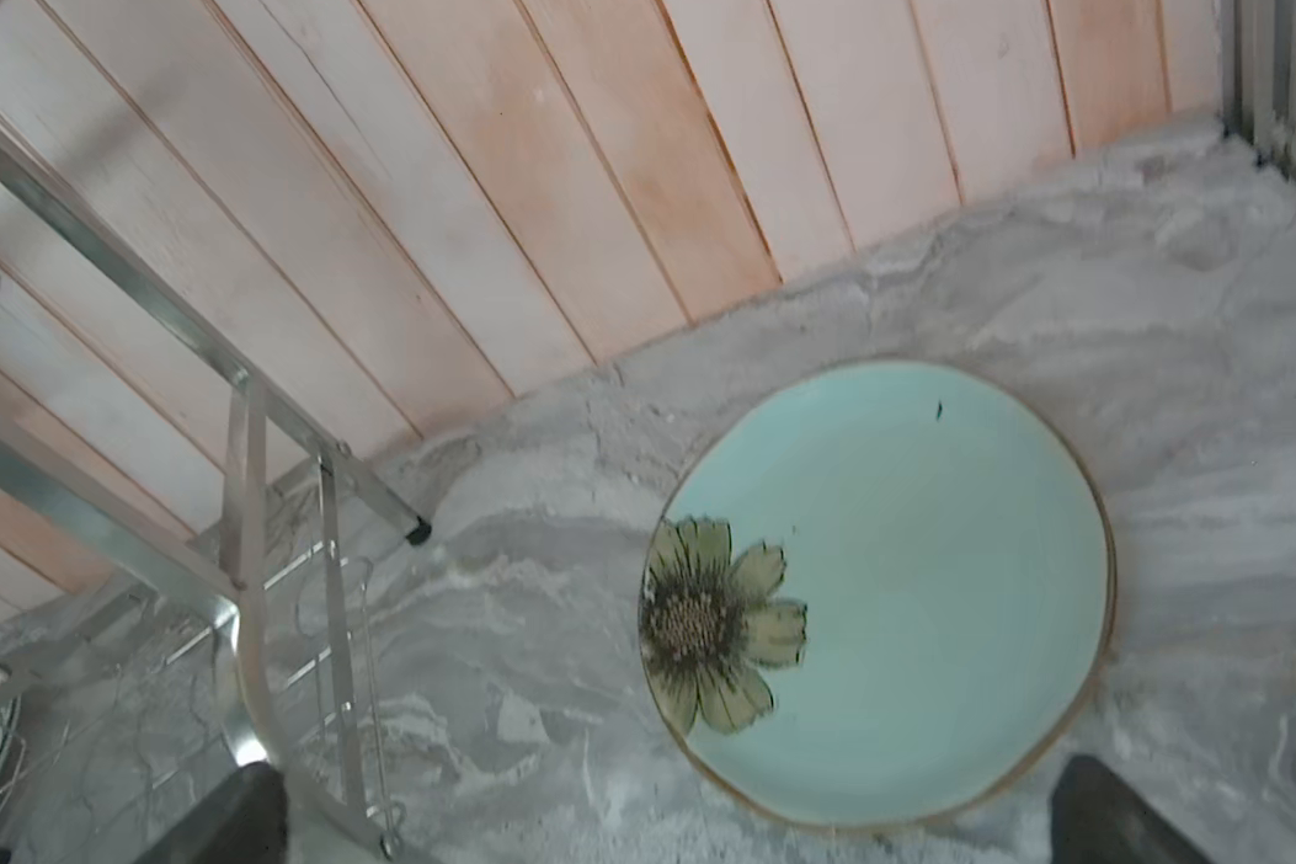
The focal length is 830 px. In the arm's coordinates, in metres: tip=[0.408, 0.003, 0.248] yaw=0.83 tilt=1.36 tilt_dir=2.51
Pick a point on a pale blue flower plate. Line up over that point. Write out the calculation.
Pale blue flower plate: pixel (896, 595)
Going straight down, the gripper lands: below the picture
Error right in the picture: about -0.010 m
Error up in the picture: about 0.166 m
Picture right, in the arm's axes = (cos(yaw), sin(yaw)) = (cos(0.83), sin(0.83)) = (0.675, 0.738)
Picture up, in the arm's axes = (-sin(yaw), cos(yaw)) = (-0.738, 0.675)
Move = error right * picture right + error up * picture up = -0.010 * (0.675, 0.738) + 0.166 * (-0.738, 0.675) = (-0.129, 0.105) m
Goal = tip + move = (0.408, 0.003) + (-0.129, 0.105) = (0.279, 0.108) m
Distance to move = sqrt((-0.129)^2 + 0.105^2) = 0.166 m
Lined up before the move (within 0.02 m)? 0.166 >= 0.02, so no
